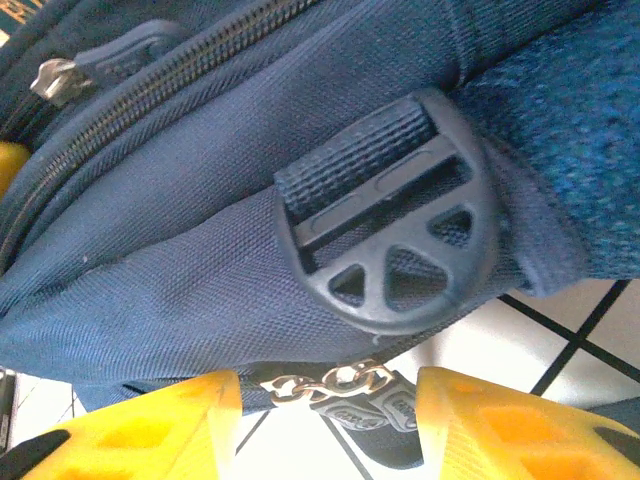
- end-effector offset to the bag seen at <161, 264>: Left: 3.6 centimetres, up: 3.0 centimetres, forward: 0.6 centimetres
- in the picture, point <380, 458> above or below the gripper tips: Below
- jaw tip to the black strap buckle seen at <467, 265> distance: 4.8 centimetres
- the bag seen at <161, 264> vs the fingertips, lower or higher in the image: Higher
